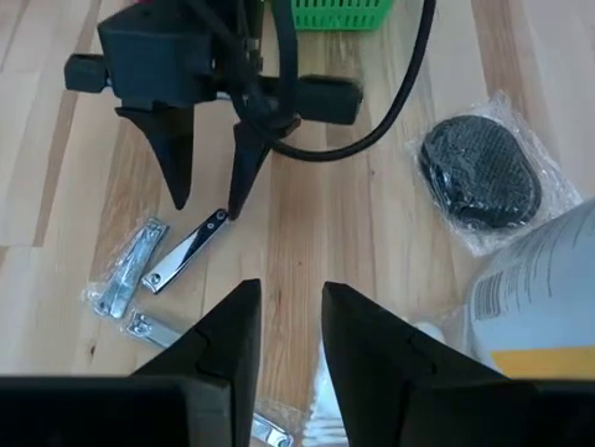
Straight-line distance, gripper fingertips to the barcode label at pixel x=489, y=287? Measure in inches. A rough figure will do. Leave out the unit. 7
